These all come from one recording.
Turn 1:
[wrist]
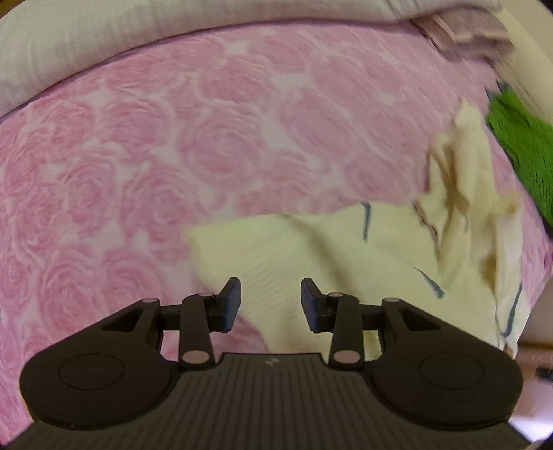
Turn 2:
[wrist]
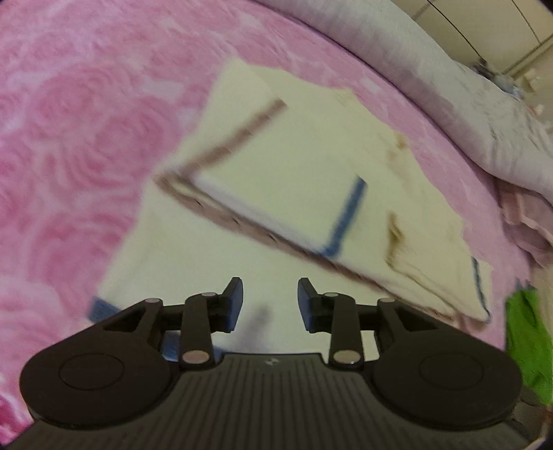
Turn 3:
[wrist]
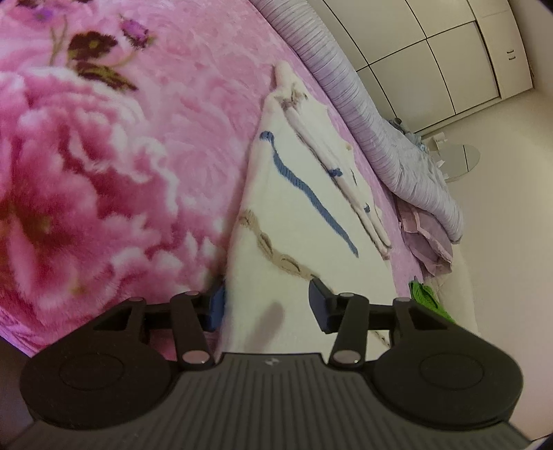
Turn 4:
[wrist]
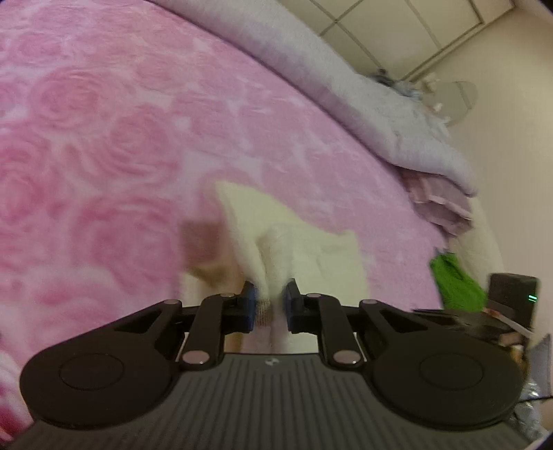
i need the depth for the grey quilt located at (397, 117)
It's 0.897 m away.
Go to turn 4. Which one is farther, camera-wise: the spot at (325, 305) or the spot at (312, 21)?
The spot at (312, 21), I'd say.
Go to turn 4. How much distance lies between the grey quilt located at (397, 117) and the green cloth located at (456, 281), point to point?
Roughly 0.671 m in a straight line.
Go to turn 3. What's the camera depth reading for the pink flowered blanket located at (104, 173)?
I'd say 0.110 m.
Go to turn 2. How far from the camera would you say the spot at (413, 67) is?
Close to 0.426 m.
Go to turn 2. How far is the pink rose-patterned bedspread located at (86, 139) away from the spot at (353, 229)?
The distance is about 0.287 m.
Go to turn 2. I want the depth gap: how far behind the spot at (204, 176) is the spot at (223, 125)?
The gap is 0.034 m.
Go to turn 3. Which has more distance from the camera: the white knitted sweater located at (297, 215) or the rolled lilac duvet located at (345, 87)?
The rolled lilac duvet is further away.
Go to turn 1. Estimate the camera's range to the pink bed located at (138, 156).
Roughly 0.328 m from the viewpoint.
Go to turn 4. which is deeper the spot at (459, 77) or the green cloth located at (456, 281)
It would be the spot at (459, 77).
